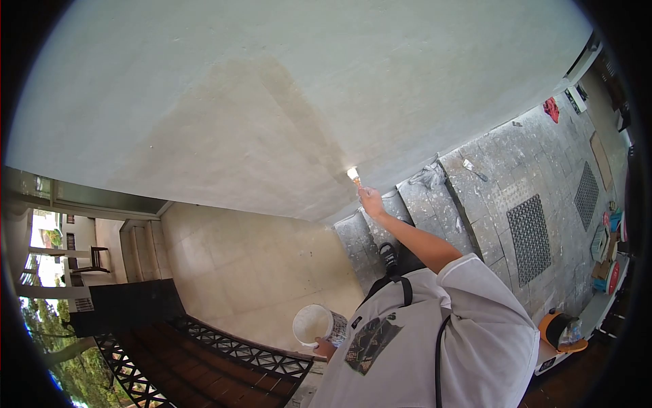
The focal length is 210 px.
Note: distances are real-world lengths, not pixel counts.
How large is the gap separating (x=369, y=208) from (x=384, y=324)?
12.38 inches

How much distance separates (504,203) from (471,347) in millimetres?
1312

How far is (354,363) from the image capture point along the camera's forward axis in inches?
10.50

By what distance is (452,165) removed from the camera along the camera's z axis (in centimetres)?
110.2

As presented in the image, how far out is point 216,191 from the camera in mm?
454

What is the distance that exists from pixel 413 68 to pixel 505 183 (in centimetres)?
124.7

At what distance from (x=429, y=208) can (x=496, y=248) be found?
55.7 centimetres

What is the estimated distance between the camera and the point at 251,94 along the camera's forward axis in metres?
0.247

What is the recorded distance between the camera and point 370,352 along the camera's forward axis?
0.889 ft

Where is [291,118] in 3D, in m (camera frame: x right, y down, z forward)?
(-0.054, -0.147, 0.335)

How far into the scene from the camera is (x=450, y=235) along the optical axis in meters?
1.185

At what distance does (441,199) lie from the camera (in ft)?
4.016

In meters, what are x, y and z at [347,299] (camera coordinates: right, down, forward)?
(0.234, 0.931, 1.886)

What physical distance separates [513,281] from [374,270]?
113.8cm

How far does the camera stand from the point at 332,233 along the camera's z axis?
1.912 meters

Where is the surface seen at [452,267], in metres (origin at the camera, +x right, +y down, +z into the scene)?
(0.223, 0.110, 0.298)

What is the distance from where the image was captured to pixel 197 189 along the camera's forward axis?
0.402 meters
